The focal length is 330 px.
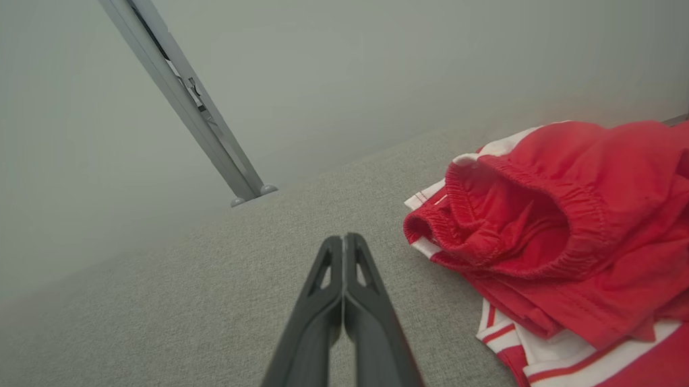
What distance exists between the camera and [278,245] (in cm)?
33.7

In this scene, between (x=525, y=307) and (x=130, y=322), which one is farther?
(x=130, y=322)

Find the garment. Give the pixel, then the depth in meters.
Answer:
(596,242), 0.150 meters

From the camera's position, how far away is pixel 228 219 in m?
0.436

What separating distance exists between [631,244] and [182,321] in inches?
12.93

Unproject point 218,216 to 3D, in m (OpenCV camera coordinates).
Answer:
(-0.175, 0.032, 0.460)

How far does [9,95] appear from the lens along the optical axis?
610 mm

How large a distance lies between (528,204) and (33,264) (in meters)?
1.136

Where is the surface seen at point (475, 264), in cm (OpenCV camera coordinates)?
(7.4, 4.0, 18.6)

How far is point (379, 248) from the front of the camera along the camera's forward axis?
0.927 feet

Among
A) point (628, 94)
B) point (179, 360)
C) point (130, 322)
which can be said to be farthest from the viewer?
point (628, 94)

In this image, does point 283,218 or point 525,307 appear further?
point 283,218

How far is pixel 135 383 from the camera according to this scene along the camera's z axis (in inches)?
9.89

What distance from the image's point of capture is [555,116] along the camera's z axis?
37.7 cm

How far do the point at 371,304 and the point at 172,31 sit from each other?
2.220 feet

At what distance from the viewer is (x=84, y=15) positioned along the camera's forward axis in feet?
1.827

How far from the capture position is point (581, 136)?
222mm

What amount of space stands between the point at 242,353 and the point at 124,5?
0.616 m
